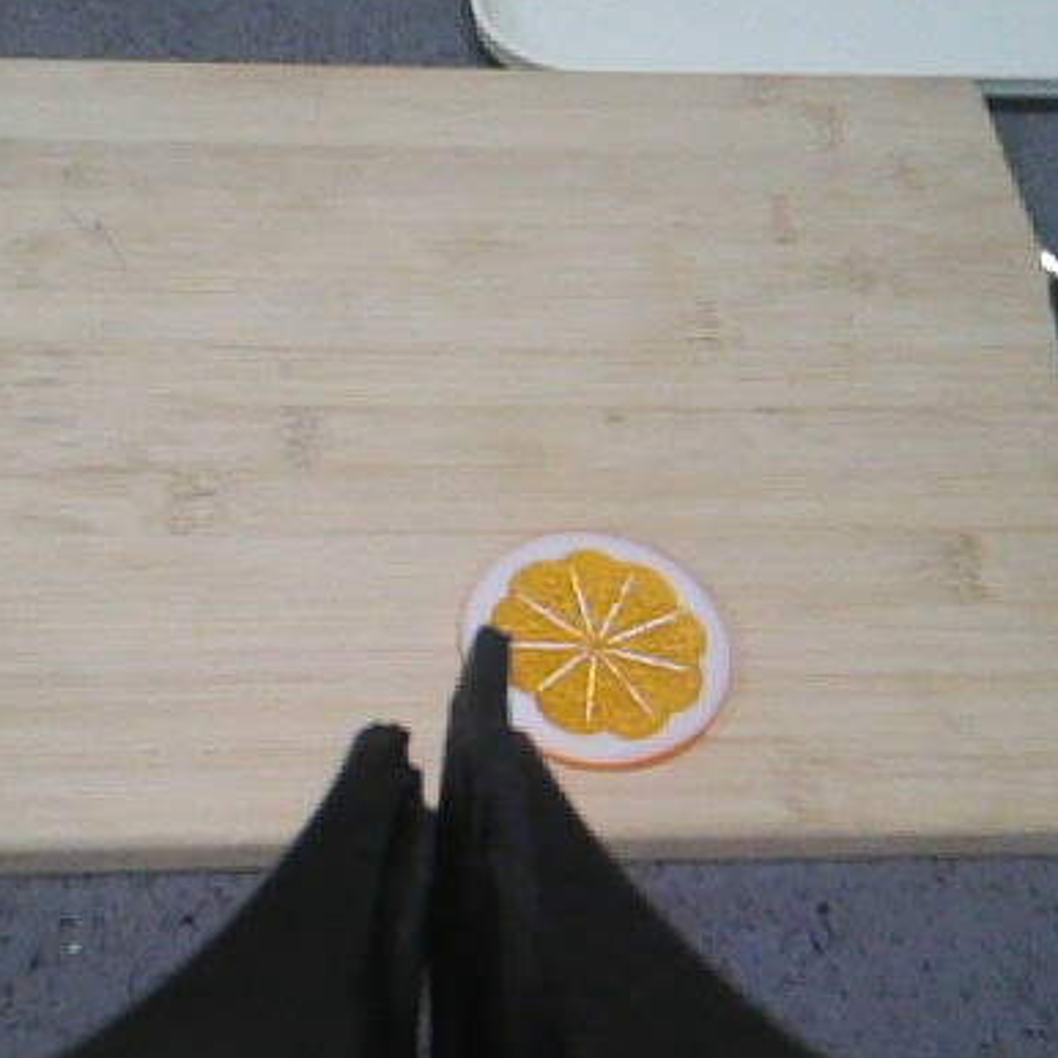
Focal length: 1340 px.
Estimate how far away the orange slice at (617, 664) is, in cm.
29.2
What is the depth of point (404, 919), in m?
0.099
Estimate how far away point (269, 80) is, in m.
0.392
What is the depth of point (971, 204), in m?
0.378
